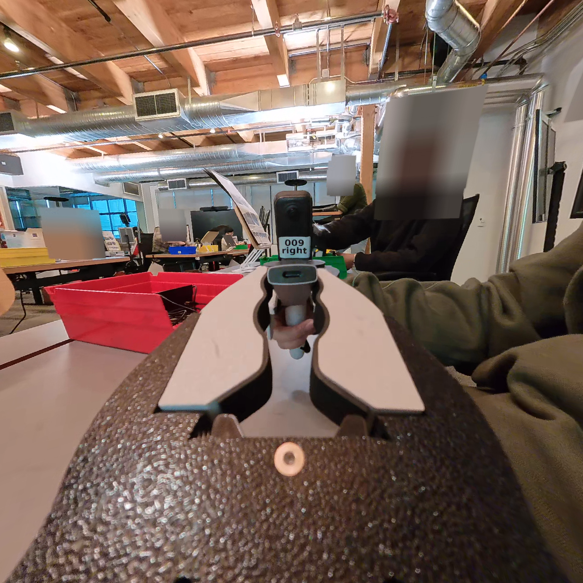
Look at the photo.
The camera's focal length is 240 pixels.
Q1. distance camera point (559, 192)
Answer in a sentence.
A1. The z-distance from the camera to point (559, 192) is 0.72 m.

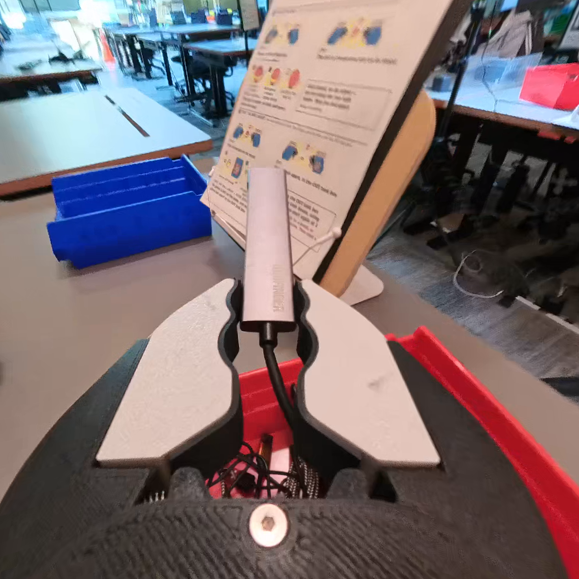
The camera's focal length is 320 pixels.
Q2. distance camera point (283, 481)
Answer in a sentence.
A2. The z-distance from the camera to point (283, 481) is 0.30 m.

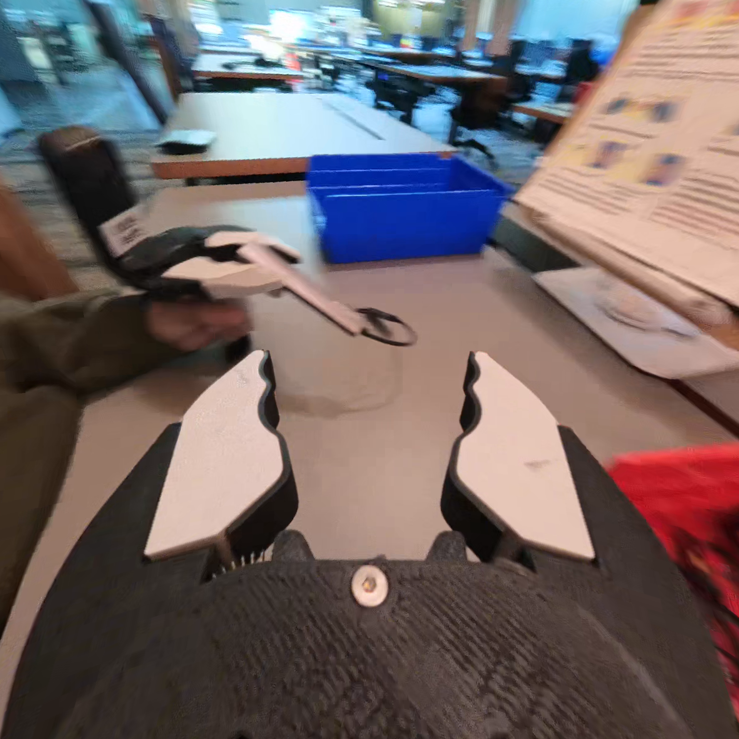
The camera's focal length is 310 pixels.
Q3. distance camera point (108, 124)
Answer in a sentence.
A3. The z-distance from the camera to point (108, 124) is 3.84 m.

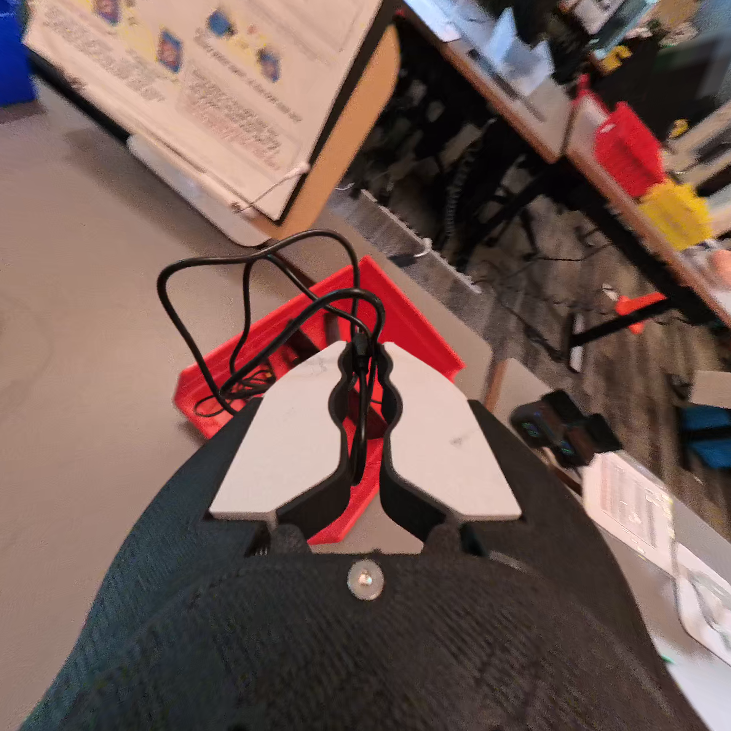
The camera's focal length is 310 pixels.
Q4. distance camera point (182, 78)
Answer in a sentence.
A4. The z-distance from the camera to point (182, 78) is 0.31 m.

